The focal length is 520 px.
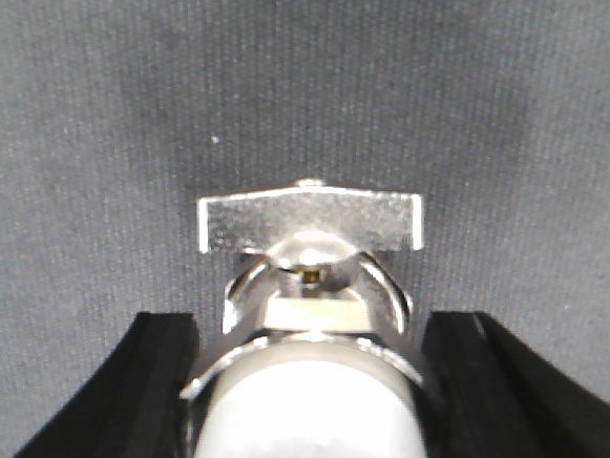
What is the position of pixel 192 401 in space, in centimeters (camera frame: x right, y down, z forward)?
(-2.0, 3.0, 9.3)

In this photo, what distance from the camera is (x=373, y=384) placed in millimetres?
87

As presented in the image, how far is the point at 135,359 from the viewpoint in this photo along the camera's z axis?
0.302 ft

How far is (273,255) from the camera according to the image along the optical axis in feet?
0.38

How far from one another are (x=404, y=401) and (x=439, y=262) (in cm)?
9.2

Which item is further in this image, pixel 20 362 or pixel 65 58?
pixel 20 362

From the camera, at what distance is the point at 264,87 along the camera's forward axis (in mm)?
154

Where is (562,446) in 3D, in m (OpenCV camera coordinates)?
(0.034, 0.029, 0.071)

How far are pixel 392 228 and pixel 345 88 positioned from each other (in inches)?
2.23

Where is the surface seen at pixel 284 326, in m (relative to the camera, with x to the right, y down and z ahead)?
(-0.004, 0.017, 0.094)

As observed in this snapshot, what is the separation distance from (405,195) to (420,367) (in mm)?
39

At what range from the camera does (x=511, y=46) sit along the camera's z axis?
0.15 m

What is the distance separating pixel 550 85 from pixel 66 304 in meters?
0.17

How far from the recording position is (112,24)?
0.478 feet

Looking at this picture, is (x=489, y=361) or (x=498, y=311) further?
(x=498, y=311)

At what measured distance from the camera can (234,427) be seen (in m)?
0.08

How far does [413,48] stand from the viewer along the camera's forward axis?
149 millimetres

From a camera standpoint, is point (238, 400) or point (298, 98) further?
point (298, 98)

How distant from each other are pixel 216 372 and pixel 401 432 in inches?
1.30

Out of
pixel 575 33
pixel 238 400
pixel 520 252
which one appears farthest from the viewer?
pixel 520 252

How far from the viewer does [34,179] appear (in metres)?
0.16

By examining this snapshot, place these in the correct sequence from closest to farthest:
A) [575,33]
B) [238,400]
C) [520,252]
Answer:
[238,400] → [575,33] → [520,252]

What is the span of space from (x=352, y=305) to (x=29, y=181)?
0.12 metres
